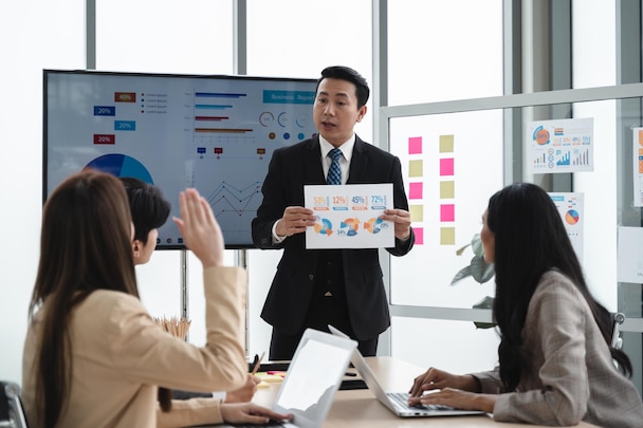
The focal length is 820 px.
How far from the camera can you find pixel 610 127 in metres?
4.06

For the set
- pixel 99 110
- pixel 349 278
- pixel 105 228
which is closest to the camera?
pixel 105 228

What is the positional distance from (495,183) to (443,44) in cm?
118

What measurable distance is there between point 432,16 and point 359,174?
7.21 feet

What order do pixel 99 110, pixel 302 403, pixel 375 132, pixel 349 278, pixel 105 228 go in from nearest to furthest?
1. pixel 105 228
2. pixel 302 403
3. pixel 349 278
4. pixel 99 110
5. pixel 375 132

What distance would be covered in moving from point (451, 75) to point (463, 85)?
10 centimetres

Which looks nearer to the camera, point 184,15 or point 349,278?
point 349,278

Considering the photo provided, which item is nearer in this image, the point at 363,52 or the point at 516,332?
the point at 516,332

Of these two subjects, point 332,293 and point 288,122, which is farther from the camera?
point 288,122

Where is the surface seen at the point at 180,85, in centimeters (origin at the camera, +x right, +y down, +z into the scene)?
(-71, -65, 414)

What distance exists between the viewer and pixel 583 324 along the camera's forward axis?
6.82 ft

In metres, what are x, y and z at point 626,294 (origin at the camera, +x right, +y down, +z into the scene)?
(1.48, 0.39, 3.99)

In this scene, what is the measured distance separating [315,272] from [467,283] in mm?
1532

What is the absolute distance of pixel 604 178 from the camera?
160 inches

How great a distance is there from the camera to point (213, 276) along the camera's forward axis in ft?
5.40

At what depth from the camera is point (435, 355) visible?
486 centimetres

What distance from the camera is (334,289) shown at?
316cm

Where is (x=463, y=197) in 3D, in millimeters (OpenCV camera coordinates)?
(773, -92, 4460)

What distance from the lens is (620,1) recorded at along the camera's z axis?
459 centimetres

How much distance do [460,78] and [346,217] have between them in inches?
96.4

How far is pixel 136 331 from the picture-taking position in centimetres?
153

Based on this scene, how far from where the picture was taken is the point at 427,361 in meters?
4.86

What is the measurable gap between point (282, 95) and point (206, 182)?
611mm
